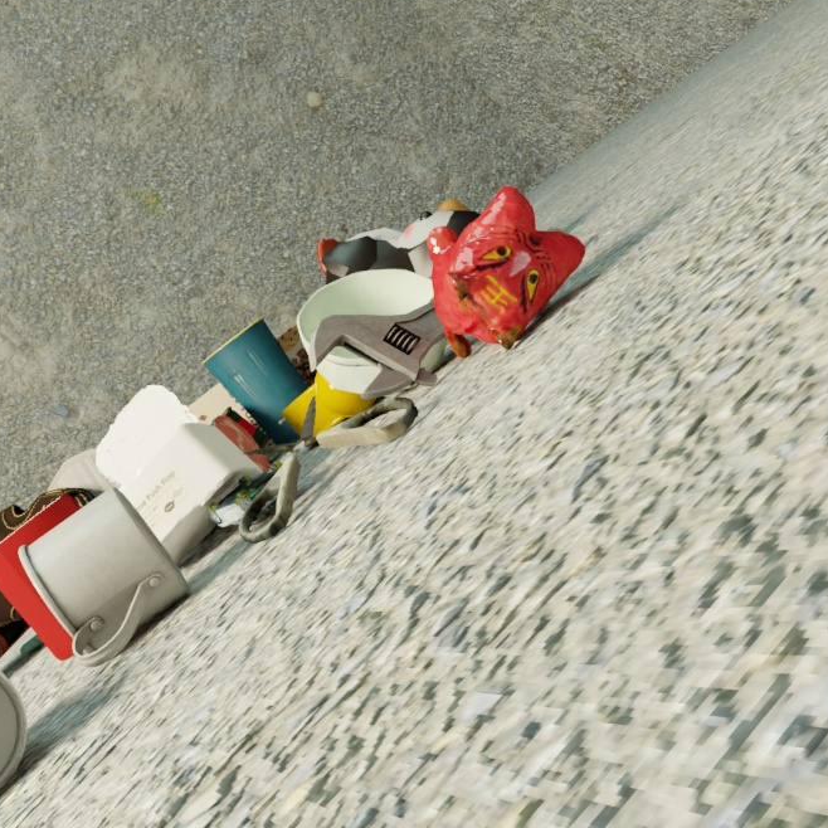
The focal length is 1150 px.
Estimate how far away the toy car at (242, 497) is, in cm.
77.8
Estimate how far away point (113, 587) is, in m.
0.65
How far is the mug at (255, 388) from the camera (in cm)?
118.3
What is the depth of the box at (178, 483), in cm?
87.4
